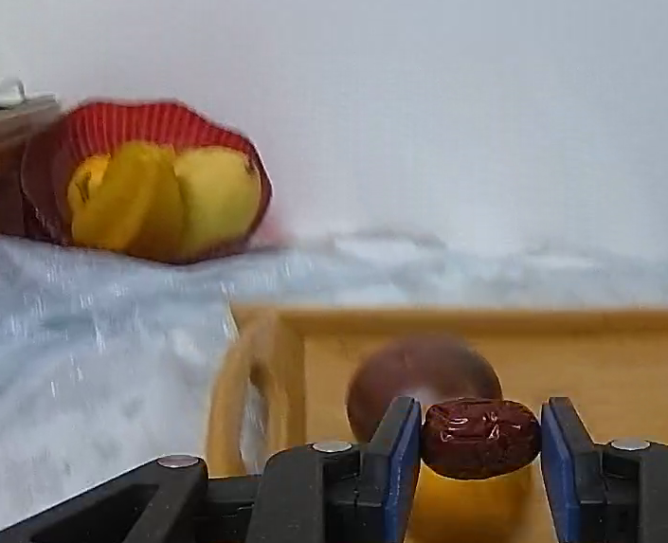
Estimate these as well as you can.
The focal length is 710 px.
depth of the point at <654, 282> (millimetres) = 563
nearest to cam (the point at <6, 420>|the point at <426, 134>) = point at <6, 420>
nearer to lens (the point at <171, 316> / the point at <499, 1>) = point at <171, 316>
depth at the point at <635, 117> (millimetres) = 708
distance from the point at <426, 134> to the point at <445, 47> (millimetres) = 92
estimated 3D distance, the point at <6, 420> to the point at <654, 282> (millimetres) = 506
